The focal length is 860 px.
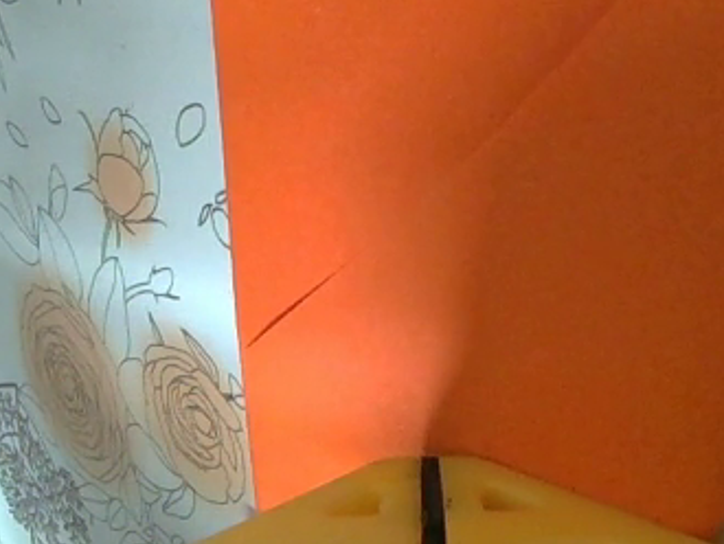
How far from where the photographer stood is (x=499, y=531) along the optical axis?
2.94 inches

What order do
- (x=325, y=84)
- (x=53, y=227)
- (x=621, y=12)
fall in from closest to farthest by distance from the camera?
(x=621, y=12) < (x=325, y=84) < (x=53, y=227)

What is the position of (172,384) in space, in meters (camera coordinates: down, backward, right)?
(0.017, -0.137, -0.029)

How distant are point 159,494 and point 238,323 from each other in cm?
5.3

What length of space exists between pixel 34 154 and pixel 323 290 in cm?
7.4

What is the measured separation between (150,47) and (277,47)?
1.11 inches

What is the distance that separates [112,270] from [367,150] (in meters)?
0.07

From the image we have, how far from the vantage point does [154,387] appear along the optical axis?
0.465ft

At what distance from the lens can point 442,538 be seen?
7.4 cm

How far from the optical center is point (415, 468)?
0.09 metres

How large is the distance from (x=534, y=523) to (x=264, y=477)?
53 millimetres

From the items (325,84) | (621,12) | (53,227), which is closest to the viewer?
(621,12)

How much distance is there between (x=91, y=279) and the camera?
14.7 centimetres

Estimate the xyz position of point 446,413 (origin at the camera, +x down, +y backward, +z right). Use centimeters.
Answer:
(1.5, -9.2, 0.9)

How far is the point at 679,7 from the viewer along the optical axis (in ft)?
0.19

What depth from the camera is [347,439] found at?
105 millimetres

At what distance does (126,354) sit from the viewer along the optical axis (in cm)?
14.6

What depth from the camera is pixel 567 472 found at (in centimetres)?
8.3

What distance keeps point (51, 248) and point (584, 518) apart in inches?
4.34

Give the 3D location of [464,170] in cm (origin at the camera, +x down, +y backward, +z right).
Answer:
(-1.0, -7.9, 1.0)

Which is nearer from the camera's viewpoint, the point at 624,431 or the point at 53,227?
the point at 624,431

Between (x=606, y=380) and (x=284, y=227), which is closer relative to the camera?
(x=606, y=380)
